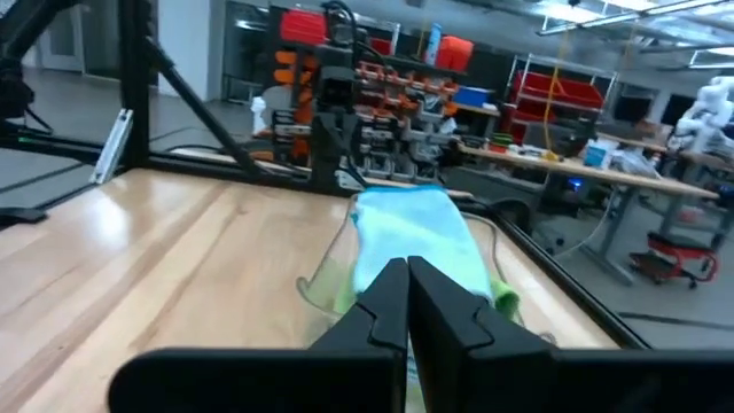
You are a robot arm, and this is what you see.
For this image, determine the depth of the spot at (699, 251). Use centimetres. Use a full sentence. The spot at (699, 251) has a depth from the camera of 279.7 centimetres.
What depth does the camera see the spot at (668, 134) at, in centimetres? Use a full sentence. The range from the camera to the spot at (668, 134) is 344.6 centimetres.
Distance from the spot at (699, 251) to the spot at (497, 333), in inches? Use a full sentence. The spot at (699, 251) lies at a distance from the spot at (497, 333) of about 146.2 inches.
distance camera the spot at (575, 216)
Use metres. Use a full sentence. The depth of the spot at (575, 216) is 2.923 metres.
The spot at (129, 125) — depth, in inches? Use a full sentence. The estimated depth of the spot at (129, 125) from the camera is 25.8 inches.
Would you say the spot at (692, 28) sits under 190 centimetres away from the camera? No
